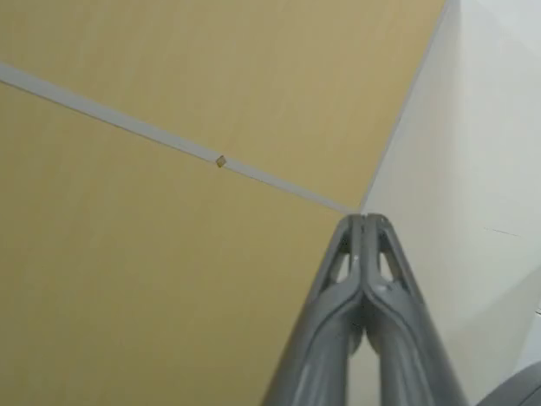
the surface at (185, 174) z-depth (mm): 722
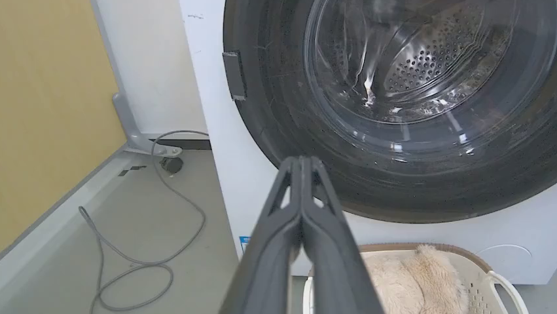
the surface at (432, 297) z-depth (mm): 470
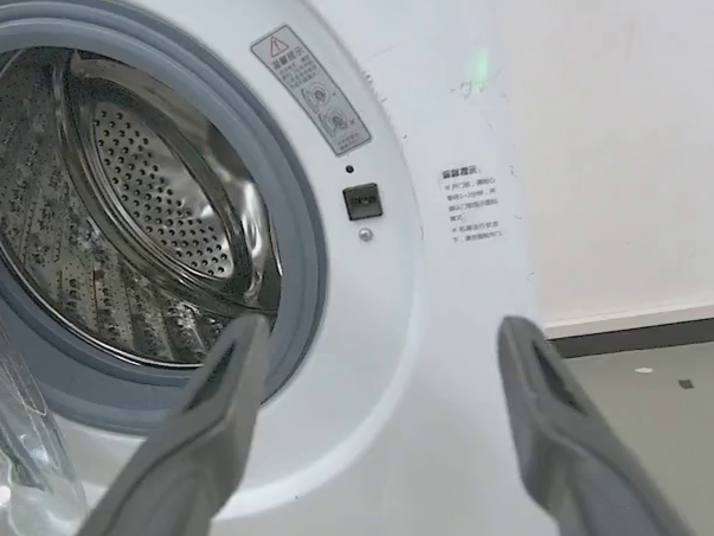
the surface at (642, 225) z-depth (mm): 827
